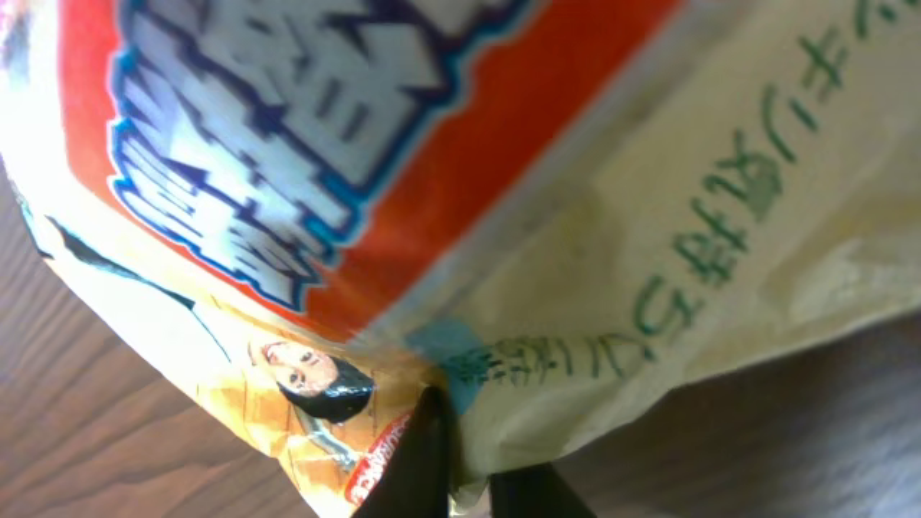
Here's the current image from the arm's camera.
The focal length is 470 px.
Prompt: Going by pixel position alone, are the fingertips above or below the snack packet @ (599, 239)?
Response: Below.

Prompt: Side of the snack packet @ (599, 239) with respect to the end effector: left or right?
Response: Right.

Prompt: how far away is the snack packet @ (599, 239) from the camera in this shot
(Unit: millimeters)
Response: 80 mm.

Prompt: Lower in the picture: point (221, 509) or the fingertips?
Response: Point (221, 509).

